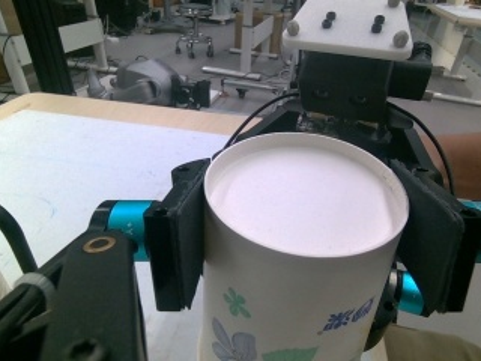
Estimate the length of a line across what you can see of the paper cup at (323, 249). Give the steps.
Physical size ≈ 4.3 cm
Endpoints: (207, 245), (395, 252)
Apparent size = √((395 - 207)² + (252 - 245)²) = 188 px
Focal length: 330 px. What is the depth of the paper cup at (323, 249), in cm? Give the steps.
Depth = focal length · physical size / apparent size = 330 · 4.3 / 188 = 7.5 cm
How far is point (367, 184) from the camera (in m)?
0.088
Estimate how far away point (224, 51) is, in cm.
324.3
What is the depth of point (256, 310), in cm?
7.2
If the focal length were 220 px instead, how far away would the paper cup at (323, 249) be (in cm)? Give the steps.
Depth = focal length · physical size / apparent size = 220 · 4.3 / 188 = 5.0 cm
